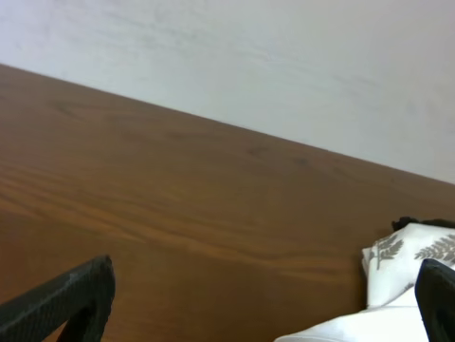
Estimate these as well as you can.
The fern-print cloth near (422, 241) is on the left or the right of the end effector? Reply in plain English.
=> Confirmed: right.
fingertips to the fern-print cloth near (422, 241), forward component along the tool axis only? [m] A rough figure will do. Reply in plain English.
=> 0.17 meters in the pointing direction.
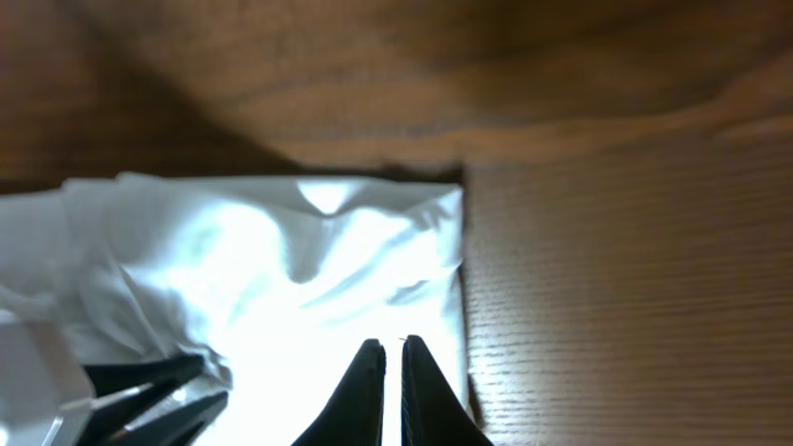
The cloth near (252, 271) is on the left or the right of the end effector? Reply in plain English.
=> Confirmed: left.
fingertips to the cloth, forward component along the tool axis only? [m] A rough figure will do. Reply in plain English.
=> 0.10 meters in the pointing direction.
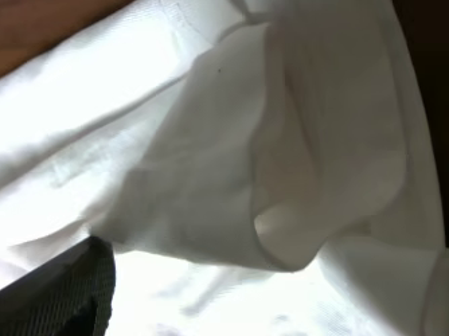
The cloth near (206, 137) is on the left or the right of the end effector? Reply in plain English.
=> Confirmed: left.
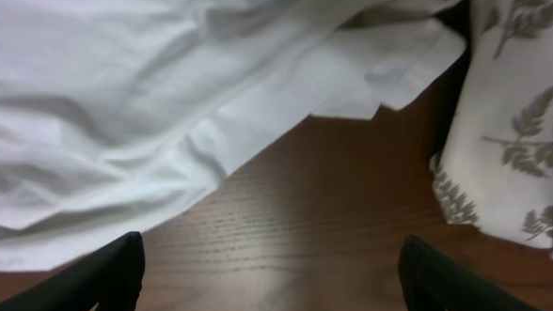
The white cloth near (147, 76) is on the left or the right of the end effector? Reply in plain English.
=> Confirmed: left.
